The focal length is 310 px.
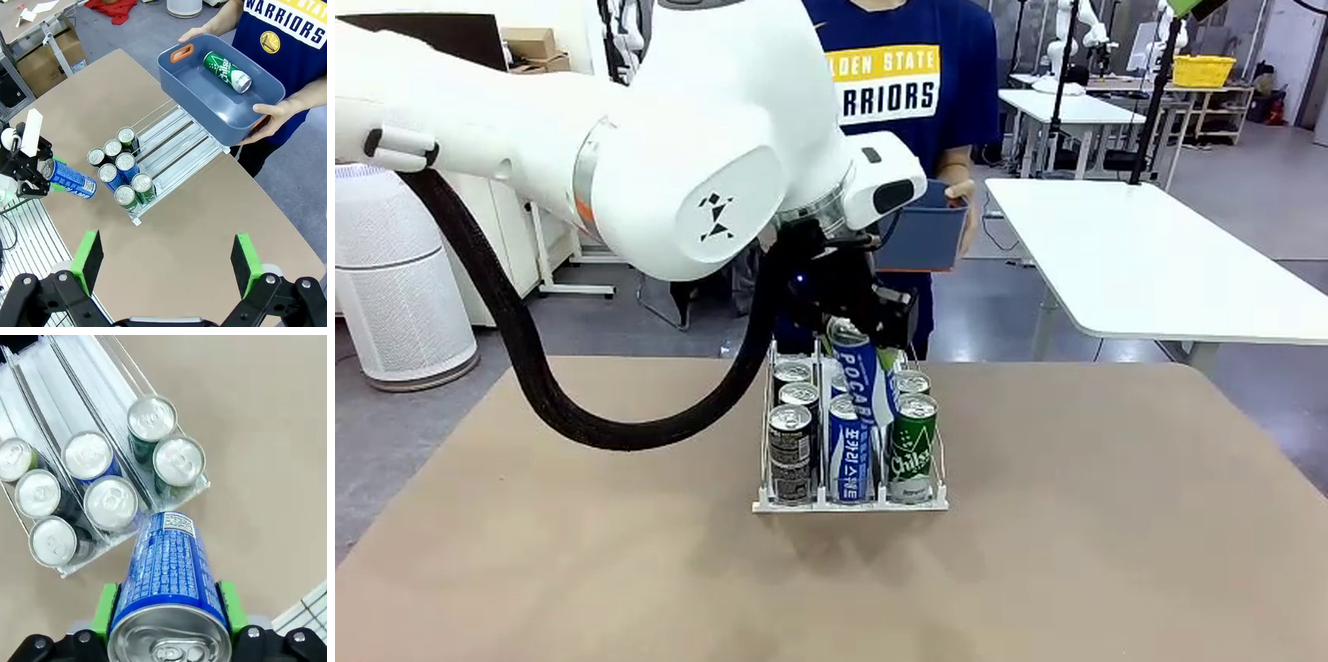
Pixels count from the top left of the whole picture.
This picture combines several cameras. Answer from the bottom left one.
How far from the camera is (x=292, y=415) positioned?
46.5 cm

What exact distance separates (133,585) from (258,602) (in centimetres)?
33.9

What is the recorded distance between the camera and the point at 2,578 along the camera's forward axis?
40.4 cm

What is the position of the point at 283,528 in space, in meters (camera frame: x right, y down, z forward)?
(0.181, 0.046, 0.434)

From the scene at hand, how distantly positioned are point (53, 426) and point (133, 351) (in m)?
0.18

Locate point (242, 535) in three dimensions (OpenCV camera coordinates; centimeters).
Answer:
(11.4, 5.4, 42.9)

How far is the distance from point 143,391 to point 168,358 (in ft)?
0.25

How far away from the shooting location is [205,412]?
1.498 ft

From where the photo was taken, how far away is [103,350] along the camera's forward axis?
18.28 inches

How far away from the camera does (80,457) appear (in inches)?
11.49

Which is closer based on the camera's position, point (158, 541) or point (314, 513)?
point (158, 541)

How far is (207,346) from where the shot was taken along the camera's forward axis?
47.9cm

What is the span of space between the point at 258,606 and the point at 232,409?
305mm

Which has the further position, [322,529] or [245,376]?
[245,376]

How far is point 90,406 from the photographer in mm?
449

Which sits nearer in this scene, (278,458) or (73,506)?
(73,506)

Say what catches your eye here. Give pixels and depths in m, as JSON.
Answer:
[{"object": "blue-and-white can", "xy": [168, 588], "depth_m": 0.122}]

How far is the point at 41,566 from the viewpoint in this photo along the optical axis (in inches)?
16.14
